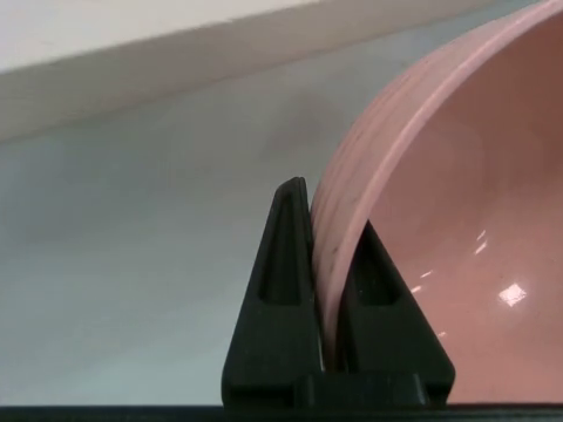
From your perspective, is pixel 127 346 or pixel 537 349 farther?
pixel 127 346

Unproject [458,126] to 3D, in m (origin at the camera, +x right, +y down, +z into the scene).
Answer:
(0.064, -0.031, 0.139)

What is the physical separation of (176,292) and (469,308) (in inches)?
5.55

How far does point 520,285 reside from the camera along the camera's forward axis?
6.42 inches

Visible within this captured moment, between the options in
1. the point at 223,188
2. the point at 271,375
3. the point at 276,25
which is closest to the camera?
the point at 271,375

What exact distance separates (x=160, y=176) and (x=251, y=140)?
4.3cm

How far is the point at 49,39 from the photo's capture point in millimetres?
121

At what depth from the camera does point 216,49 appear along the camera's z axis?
13.3cm

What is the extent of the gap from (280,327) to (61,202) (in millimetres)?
109

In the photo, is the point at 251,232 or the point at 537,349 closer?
the point at 537,349

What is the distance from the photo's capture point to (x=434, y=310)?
16.1 cm

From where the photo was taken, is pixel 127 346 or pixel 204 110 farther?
pixel 127 346

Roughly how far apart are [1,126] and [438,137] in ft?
0.459

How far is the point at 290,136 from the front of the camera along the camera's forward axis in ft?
0.610

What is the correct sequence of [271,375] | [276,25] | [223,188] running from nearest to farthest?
[271,375] < [276,25] < [223,188]

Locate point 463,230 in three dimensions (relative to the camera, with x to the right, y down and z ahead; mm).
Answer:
(77, 8, 162)

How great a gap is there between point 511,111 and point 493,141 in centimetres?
1.2

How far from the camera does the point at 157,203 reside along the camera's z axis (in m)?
0.165

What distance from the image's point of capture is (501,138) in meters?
0.146

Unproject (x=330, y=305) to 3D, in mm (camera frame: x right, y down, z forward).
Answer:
(10, 19, 79)

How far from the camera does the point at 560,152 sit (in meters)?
0.147

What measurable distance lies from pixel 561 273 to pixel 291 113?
13.5 centimetres

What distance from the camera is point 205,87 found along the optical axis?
0.480ft
